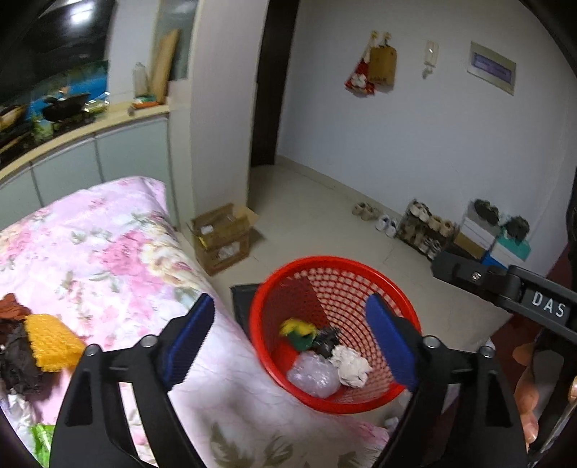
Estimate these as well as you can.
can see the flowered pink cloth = True
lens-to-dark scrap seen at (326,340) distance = 33.9 centimetres
